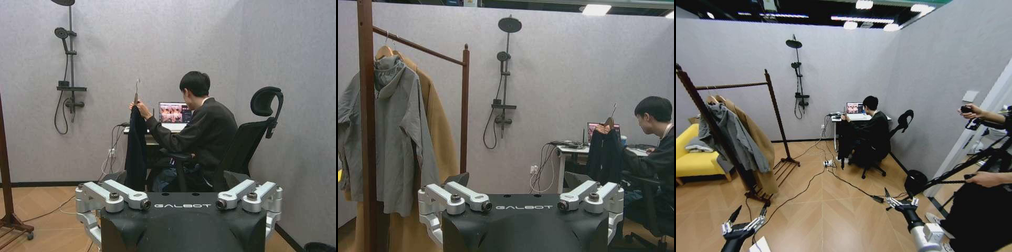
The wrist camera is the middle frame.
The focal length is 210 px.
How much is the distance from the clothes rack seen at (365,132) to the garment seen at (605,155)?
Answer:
1.24 meters.
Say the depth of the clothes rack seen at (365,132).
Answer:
0.86 meters.
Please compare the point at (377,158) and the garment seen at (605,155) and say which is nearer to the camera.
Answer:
The point at (377,158).
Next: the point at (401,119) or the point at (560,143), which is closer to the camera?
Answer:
The point at (401,119).
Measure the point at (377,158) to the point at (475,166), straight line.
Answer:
1.54 meters.
